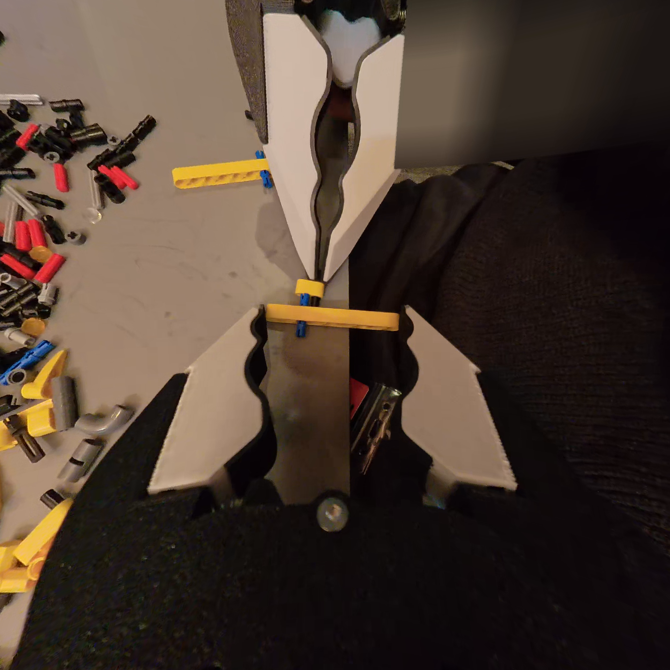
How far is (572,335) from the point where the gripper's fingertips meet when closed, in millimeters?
142

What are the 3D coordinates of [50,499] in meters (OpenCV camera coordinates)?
(-0.116, 0.067, 0.114)

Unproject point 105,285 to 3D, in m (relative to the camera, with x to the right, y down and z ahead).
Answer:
(-0.119, -0.026, 0.146)

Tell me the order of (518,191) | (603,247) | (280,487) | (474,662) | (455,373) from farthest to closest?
(518,191)
(603,247)
(280,487)
(455,373)
(474,662)

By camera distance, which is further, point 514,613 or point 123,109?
point 123,109

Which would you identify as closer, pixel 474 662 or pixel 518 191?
pixel 474 662

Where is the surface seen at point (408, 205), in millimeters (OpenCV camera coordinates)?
(79, -139, 301)

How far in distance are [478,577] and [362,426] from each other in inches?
4.16

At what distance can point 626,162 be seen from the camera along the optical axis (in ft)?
0.495

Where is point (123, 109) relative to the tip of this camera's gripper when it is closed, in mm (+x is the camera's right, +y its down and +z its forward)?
(-132, -126, 22)

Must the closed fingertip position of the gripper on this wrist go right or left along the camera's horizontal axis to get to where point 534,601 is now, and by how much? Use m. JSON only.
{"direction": "right", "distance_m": 0.030}

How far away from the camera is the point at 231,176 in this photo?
16.9 cm

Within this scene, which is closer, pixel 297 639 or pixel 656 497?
pixel 297 639

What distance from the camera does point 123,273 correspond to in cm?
14.9

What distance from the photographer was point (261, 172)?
17.0cm

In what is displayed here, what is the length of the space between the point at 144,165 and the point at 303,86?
0.114m

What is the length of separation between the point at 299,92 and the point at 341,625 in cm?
15.8

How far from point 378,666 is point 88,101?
28.0 centimetres

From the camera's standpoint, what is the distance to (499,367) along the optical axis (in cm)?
18.9

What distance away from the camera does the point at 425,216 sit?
0.248 meters

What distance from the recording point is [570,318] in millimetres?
168

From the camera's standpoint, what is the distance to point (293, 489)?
0.134 meters

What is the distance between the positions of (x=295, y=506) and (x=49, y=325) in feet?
0.528

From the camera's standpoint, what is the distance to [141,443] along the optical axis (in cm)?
6.8

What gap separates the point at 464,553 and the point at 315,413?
103mm

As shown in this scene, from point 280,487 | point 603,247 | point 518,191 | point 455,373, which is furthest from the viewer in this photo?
point 518,191

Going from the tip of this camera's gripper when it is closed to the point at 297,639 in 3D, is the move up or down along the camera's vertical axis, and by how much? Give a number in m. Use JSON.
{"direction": "down", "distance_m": 0.056}
